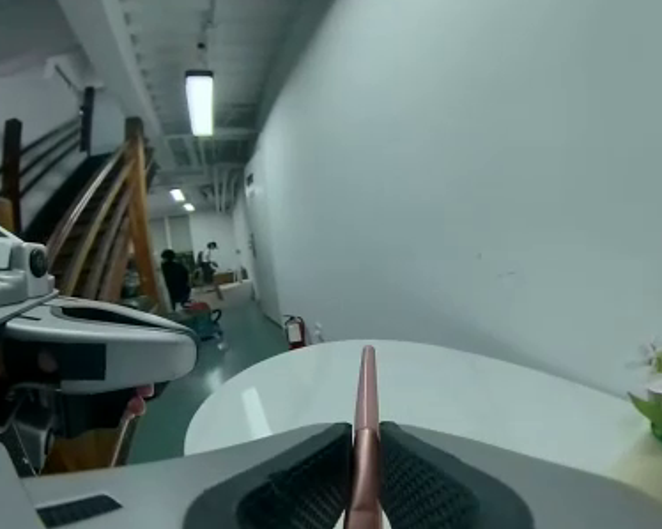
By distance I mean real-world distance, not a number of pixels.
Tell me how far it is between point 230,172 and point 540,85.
About 461 centimeters.
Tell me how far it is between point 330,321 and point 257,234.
About 221 centimeters.
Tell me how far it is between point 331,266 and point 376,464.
About 130 centimeters.
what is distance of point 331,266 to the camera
Roughly 139 centimeters from the viewpoint.
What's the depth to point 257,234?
That's 340 centimeters.
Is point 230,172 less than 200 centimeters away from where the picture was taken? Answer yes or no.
no
